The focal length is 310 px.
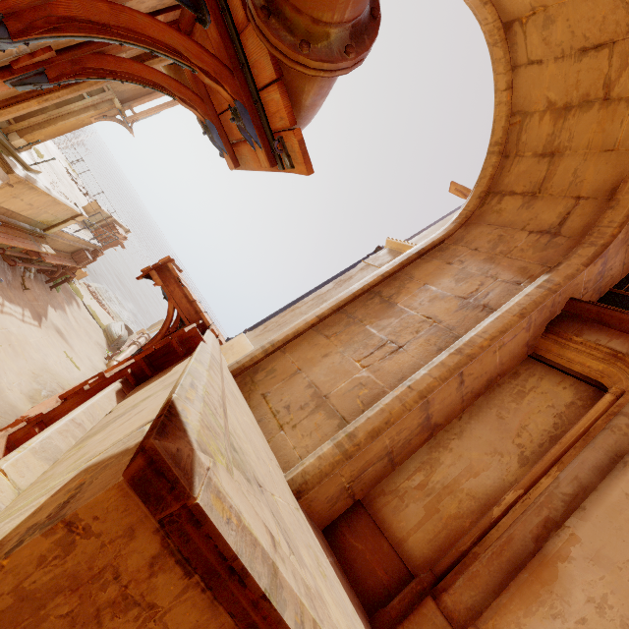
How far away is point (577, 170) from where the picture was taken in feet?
17.4

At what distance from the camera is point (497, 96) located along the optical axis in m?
6.03

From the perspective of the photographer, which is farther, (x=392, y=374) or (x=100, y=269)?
(x=100, y=269)

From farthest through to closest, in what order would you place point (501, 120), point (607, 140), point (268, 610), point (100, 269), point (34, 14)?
1. point (100, 269)
2. point (501, 120)
3. point (607, 140)
4. point (34, 14)
5. point (268, 610)

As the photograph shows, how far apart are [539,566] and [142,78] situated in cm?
532

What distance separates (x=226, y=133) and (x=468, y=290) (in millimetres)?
4118

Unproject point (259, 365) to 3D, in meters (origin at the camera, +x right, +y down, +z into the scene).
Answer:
(-0.92, 0.86, 5.33)

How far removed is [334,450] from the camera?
11.5ft

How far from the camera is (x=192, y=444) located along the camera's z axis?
3.34ft

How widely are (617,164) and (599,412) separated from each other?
12.9 feet

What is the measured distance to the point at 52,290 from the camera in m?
16.4

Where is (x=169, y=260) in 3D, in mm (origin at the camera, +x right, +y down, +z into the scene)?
(-2964, -1095, 6430)

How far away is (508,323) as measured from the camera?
409 centimetres

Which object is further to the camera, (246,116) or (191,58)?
(246,116)

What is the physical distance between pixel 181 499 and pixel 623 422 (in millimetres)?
4396

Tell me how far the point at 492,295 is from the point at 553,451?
224cm

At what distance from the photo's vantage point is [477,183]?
263 inches

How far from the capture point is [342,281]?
7.05 metres

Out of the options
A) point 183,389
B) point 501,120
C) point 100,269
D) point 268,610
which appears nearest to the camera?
point 268,610

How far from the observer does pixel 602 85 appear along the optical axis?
4.79 metres

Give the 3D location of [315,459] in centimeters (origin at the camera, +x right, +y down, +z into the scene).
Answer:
(2, 161, 348)

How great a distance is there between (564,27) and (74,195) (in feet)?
78.2

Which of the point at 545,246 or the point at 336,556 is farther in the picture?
the point at 545,246
